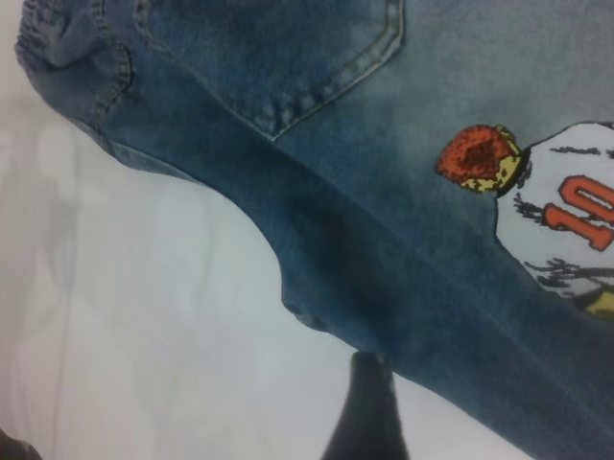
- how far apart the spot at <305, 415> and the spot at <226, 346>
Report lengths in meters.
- 0.062 meters
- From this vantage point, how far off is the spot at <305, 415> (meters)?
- 0.291 meters
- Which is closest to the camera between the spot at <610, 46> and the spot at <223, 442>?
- the spot at <610, 46>
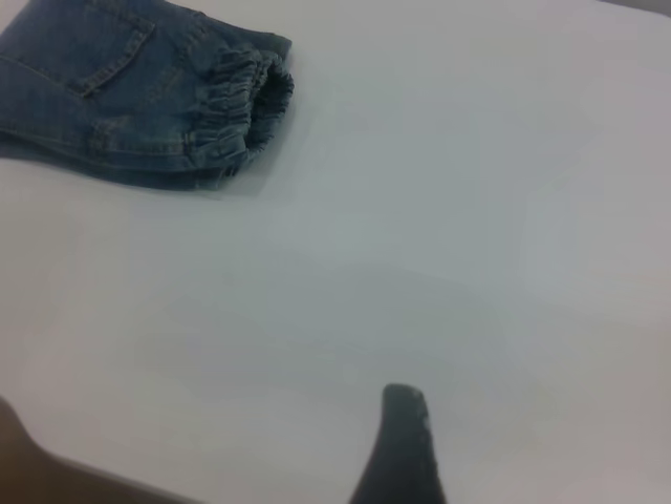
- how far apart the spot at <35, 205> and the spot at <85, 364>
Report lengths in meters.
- 0.148 meters
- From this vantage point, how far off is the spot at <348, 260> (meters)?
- 0.483 meters
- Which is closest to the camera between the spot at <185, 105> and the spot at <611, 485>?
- the spot at <611, 485>
